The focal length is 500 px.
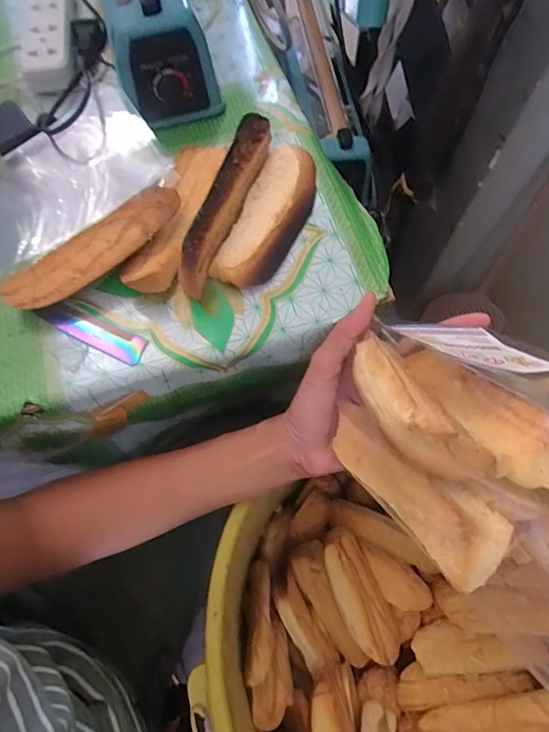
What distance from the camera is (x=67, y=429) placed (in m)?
0.372

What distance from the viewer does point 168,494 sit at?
1.202 feet

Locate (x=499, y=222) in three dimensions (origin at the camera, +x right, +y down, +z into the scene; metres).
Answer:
(0.355, -0.225, 0.806)

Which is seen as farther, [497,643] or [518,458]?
[497,643]

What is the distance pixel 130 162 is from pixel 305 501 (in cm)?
39.5

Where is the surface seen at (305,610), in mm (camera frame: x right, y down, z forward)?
(31, 251, 497)

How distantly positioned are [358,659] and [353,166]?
545 millimetres

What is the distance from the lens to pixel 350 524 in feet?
1.786

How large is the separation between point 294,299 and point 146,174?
6.10 inches

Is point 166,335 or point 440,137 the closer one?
point 166,335

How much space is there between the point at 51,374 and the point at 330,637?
1.294 feet

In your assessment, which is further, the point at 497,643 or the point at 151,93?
the point at 497,643

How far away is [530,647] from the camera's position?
473 mm

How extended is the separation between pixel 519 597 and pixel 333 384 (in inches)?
12.62

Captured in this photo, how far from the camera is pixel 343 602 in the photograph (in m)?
0.489

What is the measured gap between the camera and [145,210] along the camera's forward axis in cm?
36.2

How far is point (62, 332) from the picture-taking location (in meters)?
0.350

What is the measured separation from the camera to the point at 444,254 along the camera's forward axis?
83.3 cm

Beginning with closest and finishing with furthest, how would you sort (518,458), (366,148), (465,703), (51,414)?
(518,458) < (51,414) < (465,703) < (366,148)

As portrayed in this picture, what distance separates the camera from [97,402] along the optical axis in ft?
1.136

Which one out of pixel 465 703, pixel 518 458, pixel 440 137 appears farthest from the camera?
pixel 440 137

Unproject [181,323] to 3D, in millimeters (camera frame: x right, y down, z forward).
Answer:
(-68, -30, 357)

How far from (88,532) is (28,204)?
0.866ft
